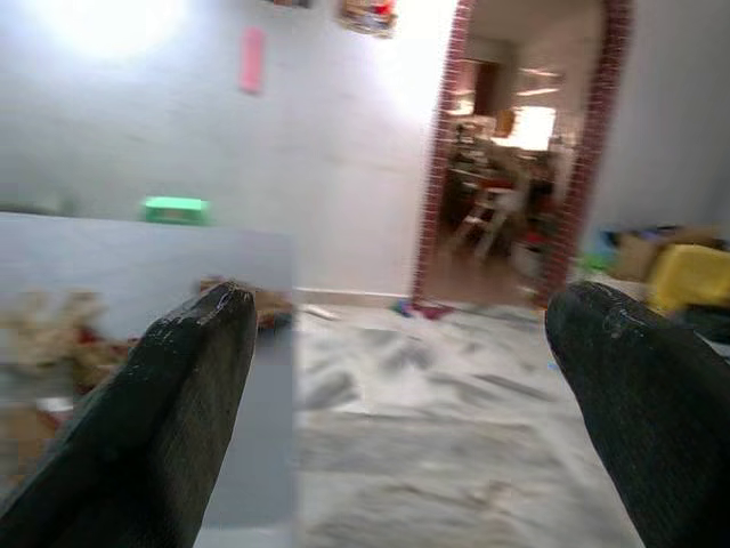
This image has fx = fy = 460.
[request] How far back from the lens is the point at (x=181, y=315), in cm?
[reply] 7.7 cm
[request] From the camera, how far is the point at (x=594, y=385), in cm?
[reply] 8.3 cm
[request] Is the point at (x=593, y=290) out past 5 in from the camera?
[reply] No
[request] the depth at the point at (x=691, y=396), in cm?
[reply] 6.3 cm
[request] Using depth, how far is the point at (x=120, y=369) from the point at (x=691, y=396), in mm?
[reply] 81 mm
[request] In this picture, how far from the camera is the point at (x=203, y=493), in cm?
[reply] 7.4 cm
